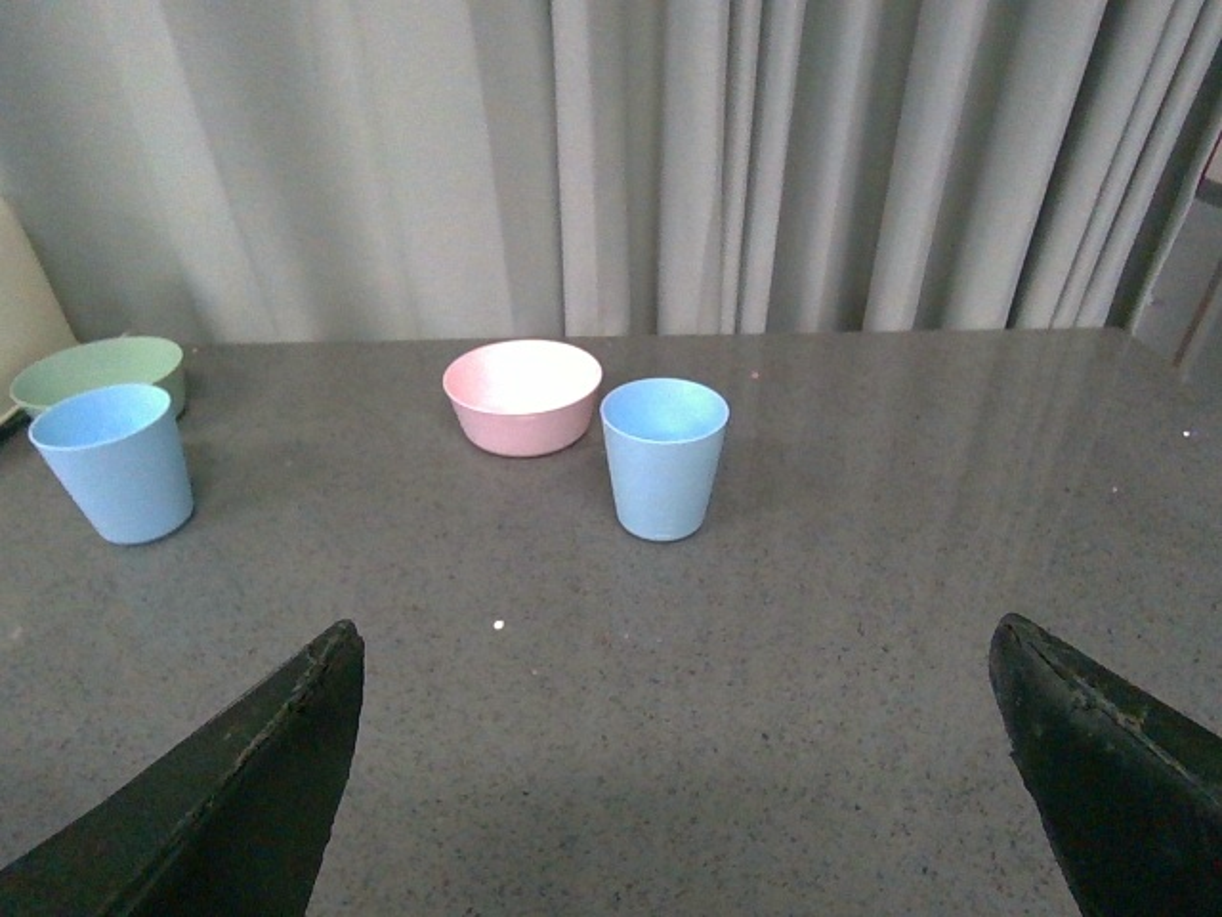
- Measure the width of the blue cup from the image.
(a) 4.6 centimeters (b) 6.5 centimeters
- (b) 6.5 centimeters
- The blue cup, length end to end?
(a) 14.6 centimeters (b) 10.4 centimeters
- (b) 10.4 centimeters
